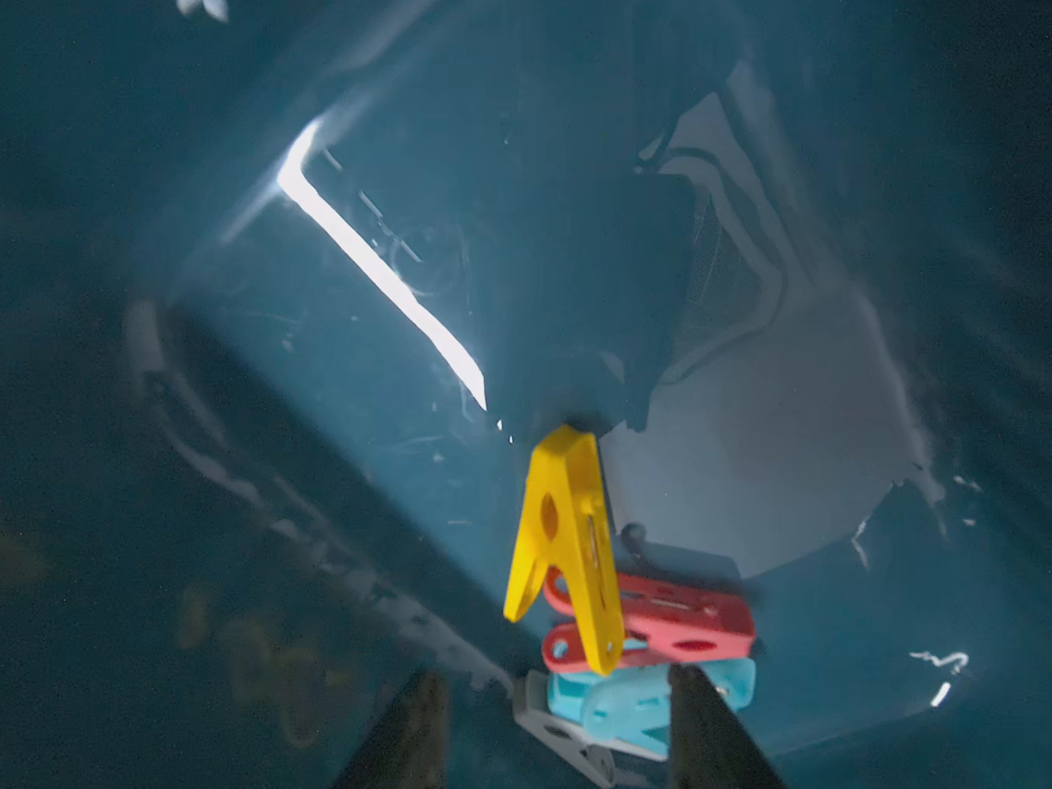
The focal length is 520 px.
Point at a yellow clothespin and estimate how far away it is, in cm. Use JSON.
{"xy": [563, 538], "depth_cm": 10.9}
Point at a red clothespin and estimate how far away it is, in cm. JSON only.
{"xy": [691, 625], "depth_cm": 13.1}
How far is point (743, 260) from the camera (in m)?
0.096
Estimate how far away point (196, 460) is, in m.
0.119
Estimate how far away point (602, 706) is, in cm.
14.3
